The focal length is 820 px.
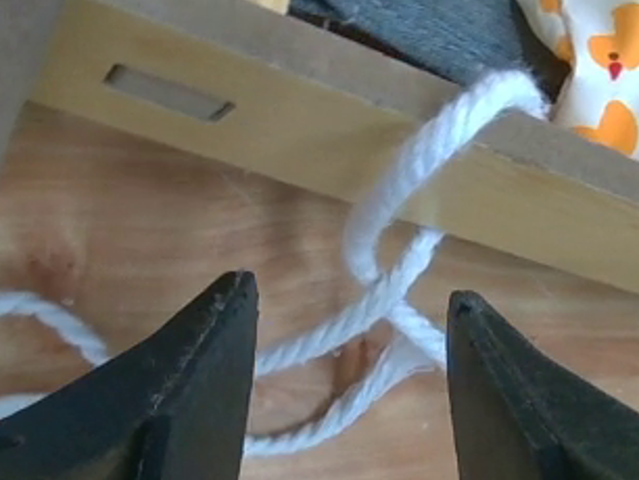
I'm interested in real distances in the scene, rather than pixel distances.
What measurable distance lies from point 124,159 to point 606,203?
0.399 ft

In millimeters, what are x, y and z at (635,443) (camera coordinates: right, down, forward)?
(30, 19, 78)

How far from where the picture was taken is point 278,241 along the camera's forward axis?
0.749 ft

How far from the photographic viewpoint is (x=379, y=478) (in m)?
0.230

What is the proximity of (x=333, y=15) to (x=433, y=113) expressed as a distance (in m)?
0.040

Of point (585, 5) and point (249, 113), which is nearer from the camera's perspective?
point (249, 113)

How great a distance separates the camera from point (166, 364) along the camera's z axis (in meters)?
0.102

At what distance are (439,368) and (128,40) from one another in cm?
15.2

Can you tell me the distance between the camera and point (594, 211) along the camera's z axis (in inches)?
6.32

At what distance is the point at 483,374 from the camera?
103 millimetres

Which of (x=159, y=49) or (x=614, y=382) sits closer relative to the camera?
(x=159, y=49)

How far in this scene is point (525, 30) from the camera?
0.187 meters

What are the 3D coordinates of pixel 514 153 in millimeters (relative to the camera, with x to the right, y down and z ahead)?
(34, -15, 142)

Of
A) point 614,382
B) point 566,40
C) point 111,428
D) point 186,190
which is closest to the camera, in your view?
point 111,428

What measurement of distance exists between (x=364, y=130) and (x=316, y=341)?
2.64 inches

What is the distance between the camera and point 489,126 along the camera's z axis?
140mm

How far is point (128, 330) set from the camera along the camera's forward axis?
207mm

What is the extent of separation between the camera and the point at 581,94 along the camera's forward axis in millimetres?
165

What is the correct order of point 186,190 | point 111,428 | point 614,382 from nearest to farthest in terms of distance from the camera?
point 111,428 → point 186,190 → point 614,382

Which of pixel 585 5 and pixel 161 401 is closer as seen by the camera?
pixel 161 401

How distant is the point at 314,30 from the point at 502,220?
0.068 m

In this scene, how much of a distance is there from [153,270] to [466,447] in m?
0.117

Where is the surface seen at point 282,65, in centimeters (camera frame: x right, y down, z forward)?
(-0.6, -2.7, 12.4)
